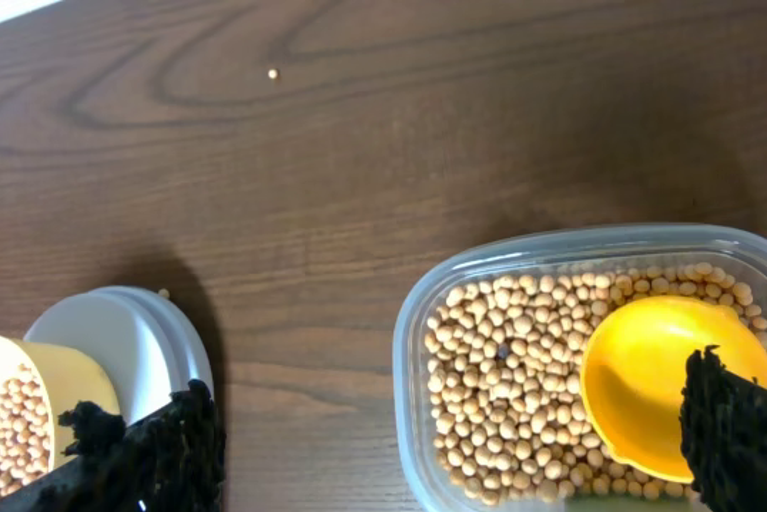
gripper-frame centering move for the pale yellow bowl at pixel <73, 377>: Left: 7.7 inches, then down: 3.6 inches.
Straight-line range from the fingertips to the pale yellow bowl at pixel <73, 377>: 9.8 inches.
